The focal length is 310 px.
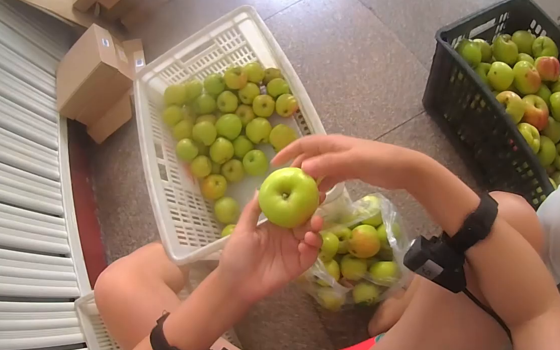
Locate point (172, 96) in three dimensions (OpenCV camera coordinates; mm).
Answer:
(-293, -218, 796)

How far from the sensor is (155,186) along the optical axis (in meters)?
0.629

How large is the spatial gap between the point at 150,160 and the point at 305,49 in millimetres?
597

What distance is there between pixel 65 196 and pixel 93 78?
413 mm

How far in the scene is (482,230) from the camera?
0.236 metres

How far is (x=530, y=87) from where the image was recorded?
1.481ft

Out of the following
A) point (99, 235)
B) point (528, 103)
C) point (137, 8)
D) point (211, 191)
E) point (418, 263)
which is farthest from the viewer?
point (137, 8)

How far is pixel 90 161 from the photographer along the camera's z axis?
109.2 cm

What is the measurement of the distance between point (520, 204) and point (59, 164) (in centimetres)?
117.6

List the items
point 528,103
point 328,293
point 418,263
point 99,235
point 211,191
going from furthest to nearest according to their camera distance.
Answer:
1. point 99,235
2. point 211,191
3. point 328,293
4. point 528,103
5. point 418,263

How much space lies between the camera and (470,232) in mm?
240

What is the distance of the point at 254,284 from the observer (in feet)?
0.984

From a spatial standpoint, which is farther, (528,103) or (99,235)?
(99,235)

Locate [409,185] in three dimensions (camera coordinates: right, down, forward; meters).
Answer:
(0.120, 0.009, 0.268)

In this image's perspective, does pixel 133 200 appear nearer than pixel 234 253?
No

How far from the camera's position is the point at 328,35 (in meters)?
0.925

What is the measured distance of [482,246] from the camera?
0.776ft

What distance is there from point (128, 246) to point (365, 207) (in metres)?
0.767

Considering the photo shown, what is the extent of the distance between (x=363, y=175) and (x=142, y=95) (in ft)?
2.153

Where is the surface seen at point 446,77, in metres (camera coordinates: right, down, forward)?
(0.367, -0.217, 0.587)

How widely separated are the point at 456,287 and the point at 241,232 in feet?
0.753

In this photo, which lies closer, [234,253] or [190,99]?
[234,253]

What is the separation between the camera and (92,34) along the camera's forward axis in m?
0.966
